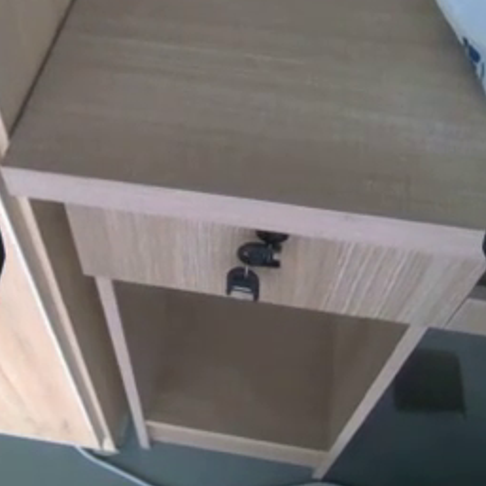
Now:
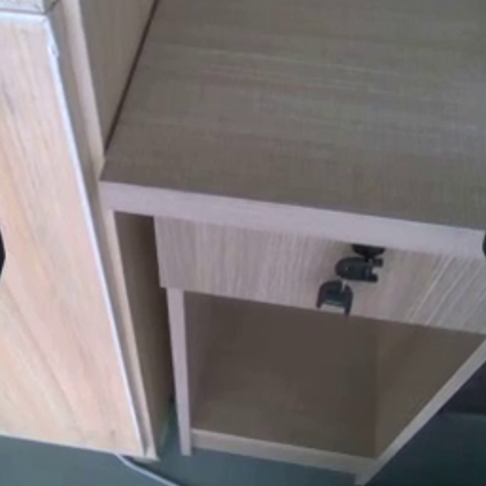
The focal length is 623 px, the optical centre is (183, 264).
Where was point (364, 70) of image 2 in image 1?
[273, 60]
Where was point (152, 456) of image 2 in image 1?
[110, 449]
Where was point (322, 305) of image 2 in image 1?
[231, 291]
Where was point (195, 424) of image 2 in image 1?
[149, 416]
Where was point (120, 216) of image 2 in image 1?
[34, 203]
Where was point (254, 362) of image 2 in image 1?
[212, 355]
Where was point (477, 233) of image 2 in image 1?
[366, 218]
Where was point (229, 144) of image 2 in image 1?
[132, 131]
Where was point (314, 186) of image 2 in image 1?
[211, 171]
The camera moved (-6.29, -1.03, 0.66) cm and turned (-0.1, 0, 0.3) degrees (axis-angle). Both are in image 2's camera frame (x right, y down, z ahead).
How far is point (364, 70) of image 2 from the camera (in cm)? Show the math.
Same point in image 1: (273, 60)
Lens distortion: small
With the camera's turn undone = (273, 60) rotated by (0.1, 0, -0.3) degrees = (272, 58)
Disparity in x = 272 - 364 = -92 px
Pixels from centre = 272 - 183 = 89 px
Depth = (focal length * move right - pixels from centre * move ahead) / disparity = (623 * (-6.29) - 89 * 0.66) / (-92) = (-3918.67 - 58.74) / (-92) = -3977.41 / (-92) = 43.2 cm
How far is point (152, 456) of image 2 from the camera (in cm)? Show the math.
Same point in image 1: (110, 449)
Lens distortion: small
With the camera's turn undone = (110, 449) rotated by (0.1, 0, -0.3) degrees = (111, 448)
Disparity in x = 111 - 152 = -41 px
Pixels from centre = 111 - 183 = -72 px
Depth = (focal length * move right - pixels from centre * move ahead) / disparity = (623 * (-6.29) - (-72) * 0.66) / (-41) = (-3918.67 - (-47.52)) / (-41) = -3871.15 / (-41) = 94.4 cm
